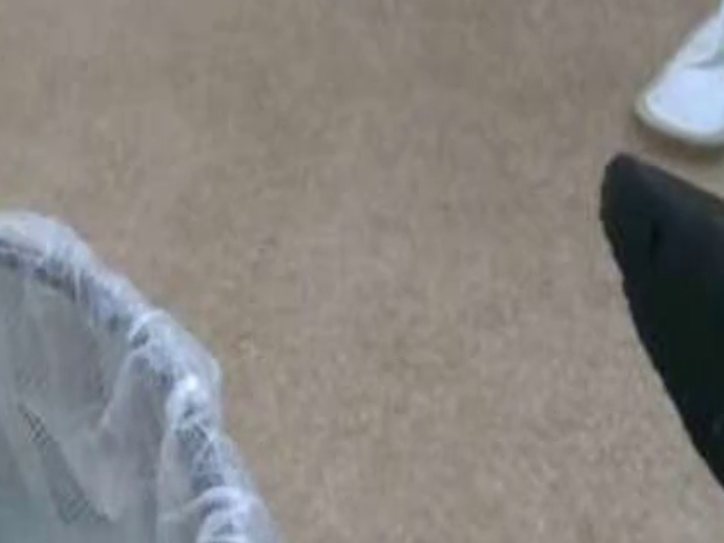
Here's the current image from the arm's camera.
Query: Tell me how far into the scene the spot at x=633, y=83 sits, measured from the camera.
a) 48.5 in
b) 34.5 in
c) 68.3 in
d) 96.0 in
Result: b
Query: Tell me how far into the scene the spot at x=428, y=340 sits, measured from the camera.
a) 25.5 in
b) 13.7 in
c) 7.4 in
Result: a
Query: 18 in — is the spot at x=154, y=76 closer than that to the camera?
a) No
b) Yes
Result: a
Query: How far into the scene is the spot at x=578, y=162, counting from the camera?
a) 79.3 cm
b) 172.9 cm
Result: a
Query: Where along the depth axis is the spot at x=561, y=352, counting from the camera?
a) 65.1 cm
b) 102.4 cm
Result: a
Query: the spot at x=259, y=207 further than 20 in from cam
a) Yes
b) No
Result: a
